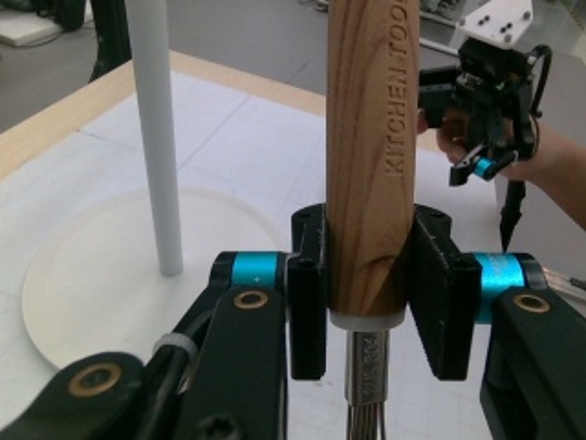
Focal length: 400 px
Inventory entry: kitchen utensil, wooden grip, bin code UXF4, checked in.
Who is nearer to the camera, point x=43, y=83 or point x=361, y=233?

Point x=361, y=233.

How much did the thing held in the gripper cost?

Can't tell from the photo.

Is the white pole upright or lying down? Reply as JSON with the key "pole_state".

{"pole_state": "upright"}

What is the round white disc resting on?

The round white disc is resting on the white-covered table.

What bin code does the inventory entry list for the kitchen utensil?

UXF4

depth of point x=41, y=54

1830 mm.

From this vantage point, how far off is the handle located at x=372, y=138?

79 mm.

